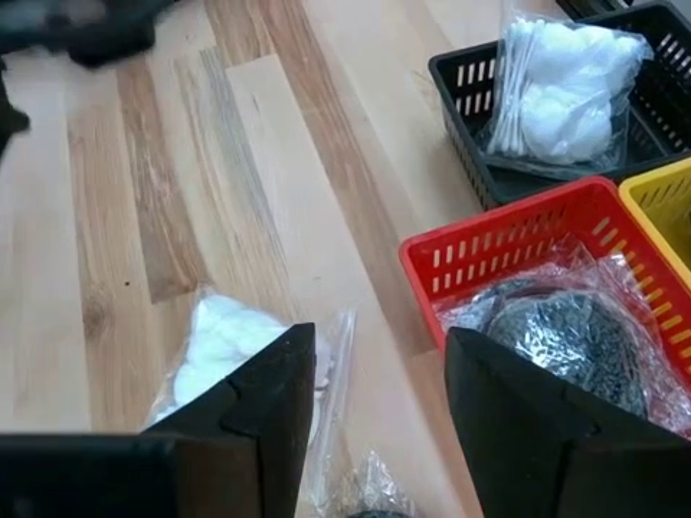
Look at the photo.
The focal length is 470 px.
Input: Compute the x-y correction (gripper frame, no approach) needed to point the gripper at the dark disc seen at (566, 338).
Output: right by 9.8 cm, down by 5.7 cm
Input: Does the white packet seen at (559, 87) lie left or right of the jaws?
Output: right
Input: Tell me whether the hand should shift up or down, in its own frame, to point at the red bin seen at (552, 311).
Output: down
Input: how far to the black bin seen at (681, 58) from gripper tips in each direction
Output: right by 19.8 cm, up by 7.2 cm, forward by 21.1 cm
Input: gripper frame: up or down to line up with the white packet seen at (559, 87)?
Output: up
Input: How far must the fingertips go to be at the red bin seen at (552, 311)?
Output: 15.2 cm
